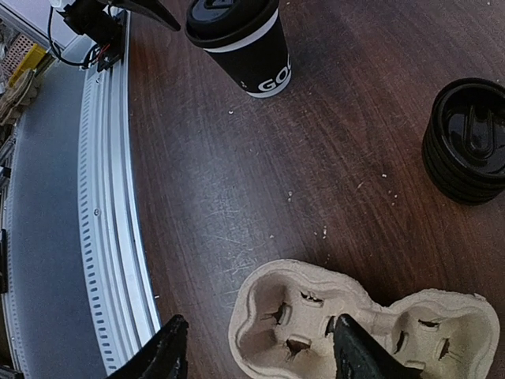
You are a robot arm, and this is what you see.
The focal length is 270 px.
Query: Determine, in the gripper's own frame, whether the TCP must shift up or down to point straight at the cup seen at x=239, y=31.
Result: up
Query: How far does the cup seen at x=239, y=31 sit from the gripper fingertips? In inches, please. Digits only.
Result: 8
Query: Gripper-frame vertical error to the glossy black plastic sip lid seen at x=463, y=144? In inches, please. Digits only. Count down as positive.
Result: -2
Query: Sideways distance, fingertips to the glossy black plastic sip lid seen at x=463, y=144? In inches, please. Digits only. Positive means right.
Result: 6
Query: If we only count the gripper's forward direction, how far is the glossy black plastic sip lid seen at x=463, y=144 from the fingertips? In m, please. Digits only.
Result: 0.10
